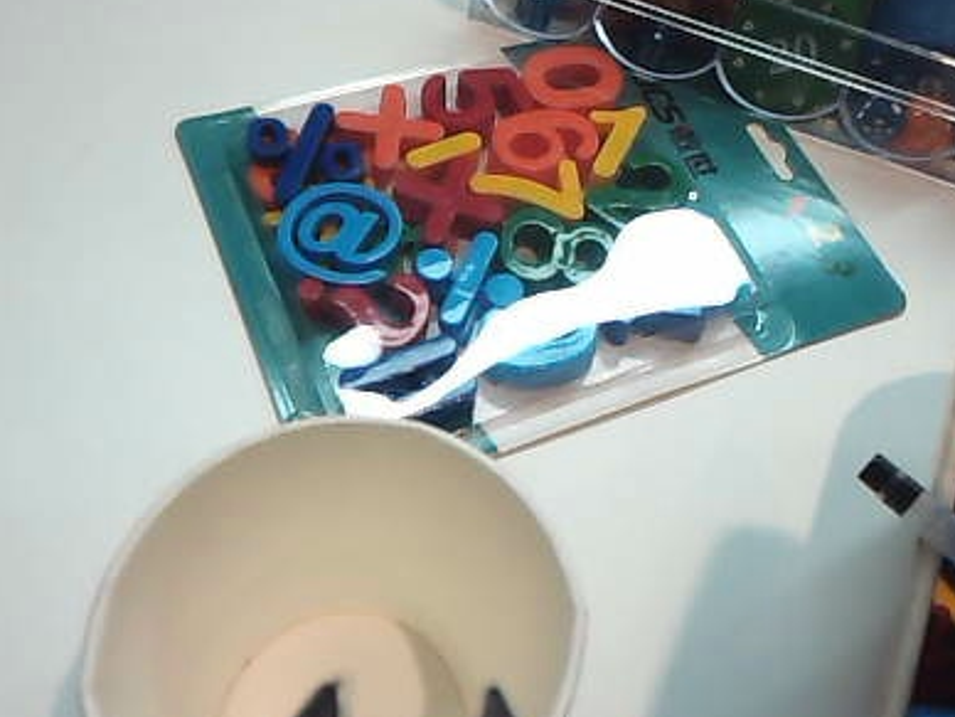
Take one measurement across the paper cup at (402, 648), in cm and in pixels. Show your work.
Actual size ≈ 7.4 cm
Edges: (89, 627), (580, 661)
Apparent size = √((580 − 89)² + (661 − 627)²) = 492 px
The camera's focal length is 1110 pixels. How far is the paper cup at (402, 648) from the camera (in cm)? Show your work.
Depth = focal length × actual size ÷ apparent size = 1110 × 7.4 ÷ 492 = 16.7 cm
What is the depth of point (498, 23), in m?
0.365
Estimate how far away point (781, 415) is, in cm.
30.0
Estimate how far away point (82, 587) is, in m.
0.253
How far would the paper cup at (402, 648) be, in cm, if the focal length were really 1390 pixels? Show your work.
Depth = focal length × actual size ÷ apparent size = 1390 × 7.4 ÷ 492 = 20.9 cm
